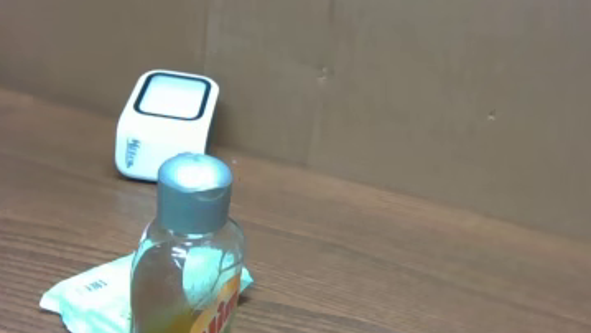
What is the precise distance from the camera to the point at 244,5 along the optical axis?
2.041 ft

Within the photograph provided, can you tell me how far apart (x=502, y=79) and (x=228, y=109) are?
324 mm

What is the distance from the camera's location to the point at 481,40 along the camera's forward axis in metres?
0.553

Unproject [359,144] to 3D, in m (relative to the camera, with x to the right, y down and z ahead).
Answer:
(0.077, -0.026, 0.633)

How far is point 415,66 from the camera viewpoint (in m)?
0.583

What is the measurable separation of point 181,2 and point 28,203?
11.61 inches

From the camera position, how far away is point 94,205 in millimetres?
505

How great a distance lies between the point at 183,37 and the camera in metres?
0.660

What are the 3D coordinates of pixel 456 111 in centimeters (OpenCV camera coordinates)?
(17.8, -6.0, 58.5)

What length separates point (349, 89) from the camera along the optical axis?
24.22 inches

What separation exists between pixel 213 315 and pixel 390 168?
42.8 cm

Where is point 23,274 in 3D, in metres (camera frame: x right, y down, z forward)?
(-0.200, 0.080, 0.397)

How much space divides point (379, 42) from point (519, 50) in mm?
146

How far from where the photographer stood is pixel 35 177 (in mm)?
539

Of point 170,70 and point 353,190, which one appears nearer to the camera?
point 353,190

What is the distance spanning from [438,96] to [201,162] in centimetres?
41.5

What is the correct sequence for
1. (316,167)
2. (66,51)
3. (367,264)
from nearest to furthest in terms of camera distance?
(367,264), (316,167), (66,51)

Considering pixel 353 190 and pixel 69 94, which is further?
pixel 69 94

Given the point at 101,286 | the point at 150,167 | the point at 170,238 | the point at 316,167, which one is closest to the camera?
the point at 170,238

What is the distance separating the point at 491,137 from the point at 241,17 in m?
0.315

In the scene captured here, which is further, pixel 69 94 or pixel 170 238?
pixel 69 94

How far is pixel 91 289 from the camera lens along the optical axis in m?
0.361

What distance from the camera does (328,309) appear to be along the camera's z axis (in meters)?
0.411
